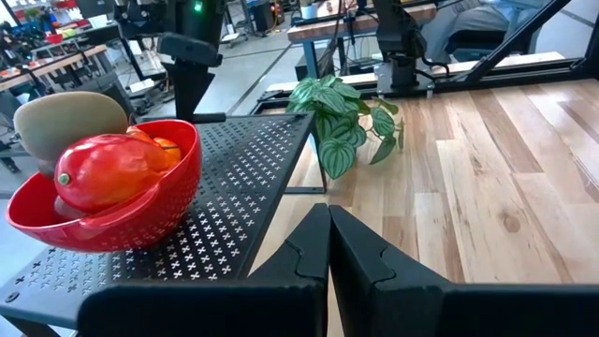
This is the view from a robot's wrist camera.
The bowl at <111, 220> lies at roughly 18.1 centimeters from the camera.
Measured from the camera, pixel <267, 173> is 32.2 centimeters away.
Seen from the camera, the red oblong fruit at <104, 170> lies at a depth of 19.3 centimeters.
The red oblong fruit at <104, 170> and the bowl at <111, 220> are 3.4 centimeters apart.
